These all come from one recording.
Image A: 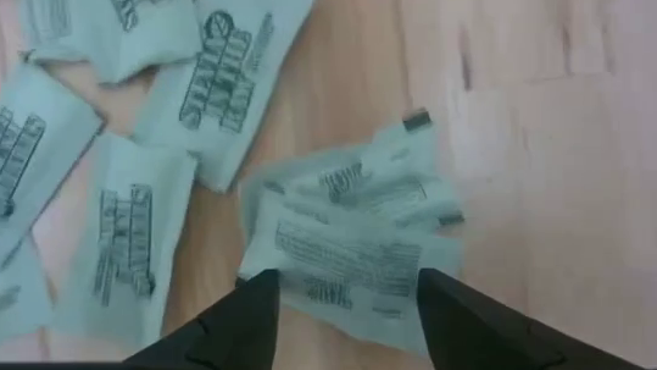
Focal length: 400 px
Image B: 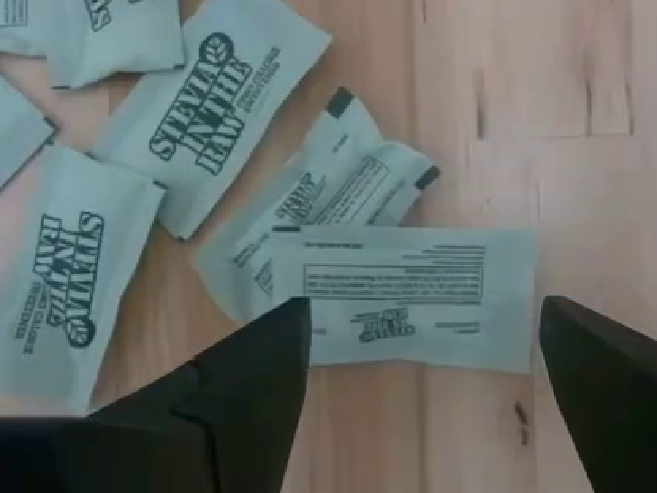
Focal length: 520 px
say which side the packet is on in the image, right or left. left
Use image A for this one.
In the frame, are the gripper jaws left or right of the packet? right
